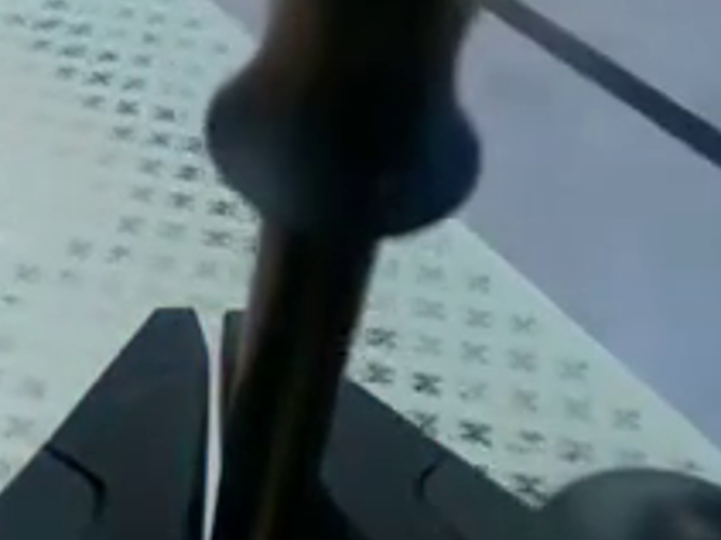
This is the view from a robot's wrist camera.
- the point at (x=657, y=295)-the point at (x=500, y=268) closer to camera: point at (x=500, y=268)
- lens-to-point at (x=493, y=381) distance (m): 0.3
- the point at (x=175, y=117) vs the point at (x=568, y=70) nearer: point at (x=175, y=117)
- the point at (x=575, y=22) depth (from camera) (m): 2.0
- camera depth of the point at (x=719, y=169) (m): 1.8
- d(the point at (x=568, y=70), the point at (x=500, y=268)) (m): 1.7
